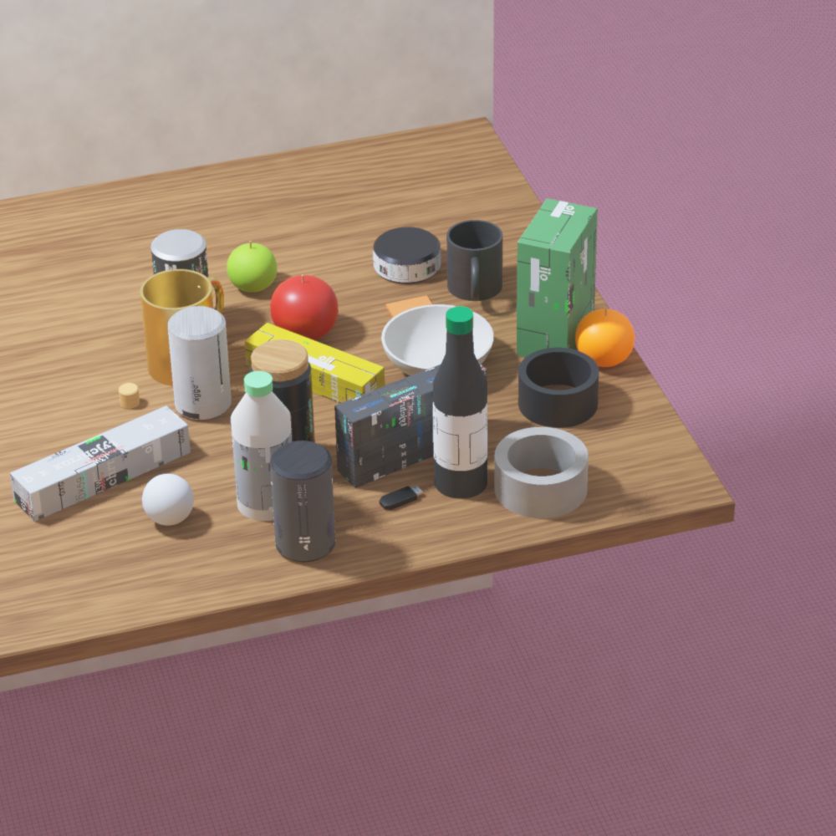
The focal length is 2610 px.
The camera sees the can near 200,363 at a depth of 2.99 m.
The camera sees the ball near 167,499 at a depth of 2.85 m.
The camera sees the spot at pixel 772,593 at a depth of 4.08 m.
The camera sees the spot at pixel 644,528 at a depth of 2.89 m.
The camera sees the plug near 400,497 at a depth of 2.91 m.
The camera sees the spot at pixel 371,480 at a depth of 2.94 m.
